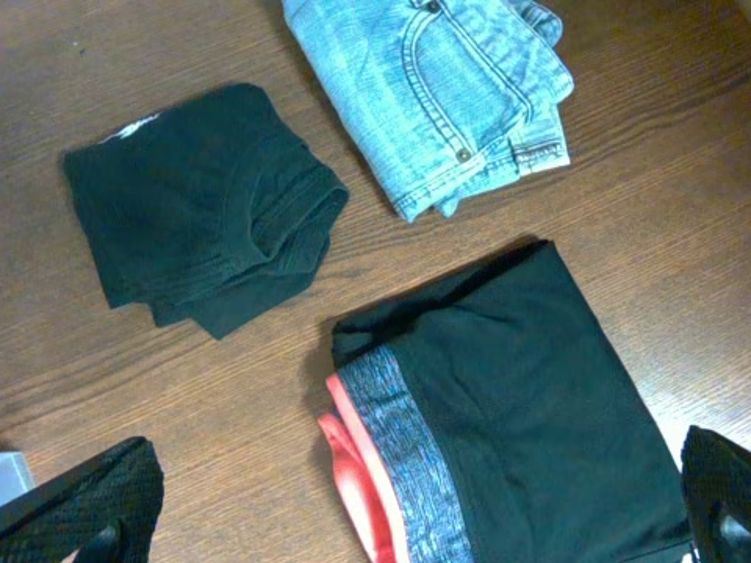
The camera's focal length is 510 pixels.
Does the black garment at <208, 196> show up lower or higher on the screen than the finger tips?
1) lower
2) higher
2

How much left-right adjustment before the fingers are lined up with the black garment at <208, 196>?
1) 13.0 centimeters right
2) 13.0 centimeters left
2

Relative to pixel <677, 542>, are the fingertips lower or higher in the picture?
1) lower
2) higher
2

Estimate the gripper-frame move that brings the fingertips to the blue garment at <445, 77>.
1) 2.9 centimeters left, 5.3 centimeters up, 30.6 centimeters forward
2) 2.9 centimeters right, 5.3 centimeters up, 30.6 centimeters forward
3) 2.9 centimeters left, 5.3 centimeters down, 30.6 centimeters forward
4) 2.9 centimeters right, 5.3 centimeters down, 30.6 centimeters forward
2

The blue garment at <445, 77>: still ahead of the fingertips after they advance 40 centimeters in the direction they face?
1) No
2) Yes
1

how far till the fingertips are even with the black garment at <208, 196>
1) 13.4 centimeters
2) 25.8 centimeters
2

